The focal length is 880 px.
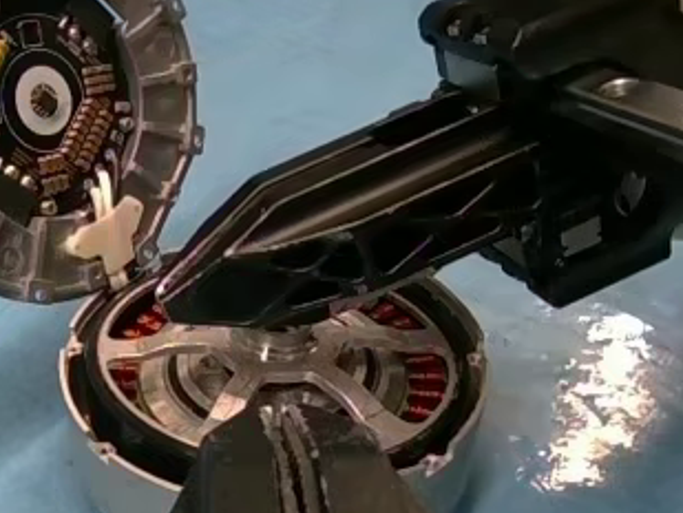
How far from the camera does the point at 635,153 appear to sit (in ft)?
0.525

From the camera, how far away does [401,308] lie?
207 mm

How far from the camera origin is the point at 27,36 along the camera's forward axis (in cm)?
18.4

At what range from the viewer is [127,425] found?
16.5 cm

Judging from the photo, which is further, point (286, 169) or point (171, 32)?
point (171, 32)

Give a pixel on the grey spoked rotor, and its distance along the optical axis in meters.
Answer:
[242, 372], 0.183 meters

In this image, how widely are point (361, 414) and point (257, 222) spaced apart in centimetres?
4.5

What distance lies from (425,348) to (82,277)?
0.078 metres

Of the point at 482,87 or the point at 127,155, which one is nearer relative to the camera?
the point at 482,87

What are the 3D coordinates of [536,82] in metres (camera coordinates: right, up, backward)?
(0.034, 0.031, -0.165)

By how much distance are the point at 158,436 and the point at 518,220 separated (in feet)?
0.265

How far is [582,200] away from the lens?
7.06 inches

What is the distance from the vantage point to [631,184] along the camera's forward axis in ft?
0.591

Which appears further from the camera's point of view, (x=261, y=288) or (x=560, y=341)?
(x=560, y=341)

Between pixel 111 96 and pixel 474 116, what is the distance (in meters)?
0.086

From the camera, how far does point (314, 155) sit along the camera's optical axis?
0.177 meters

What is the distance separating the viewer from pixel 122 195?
0.203 meters

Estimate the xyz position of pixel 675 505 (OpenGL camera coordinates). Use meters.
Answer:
(0.075, -0.057, -0.208)
